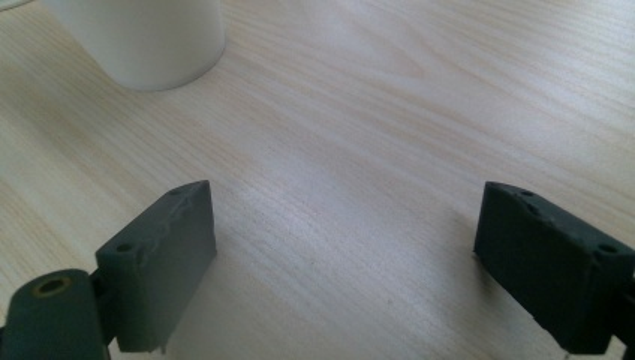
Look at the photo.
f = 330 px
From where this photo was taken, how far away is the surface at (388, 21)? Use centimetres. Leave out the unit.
15.9

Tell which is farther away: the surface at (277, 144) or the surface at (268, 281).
surface at (277, 144)

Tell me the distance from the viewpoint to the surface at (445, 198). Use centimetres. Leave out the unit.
11.3

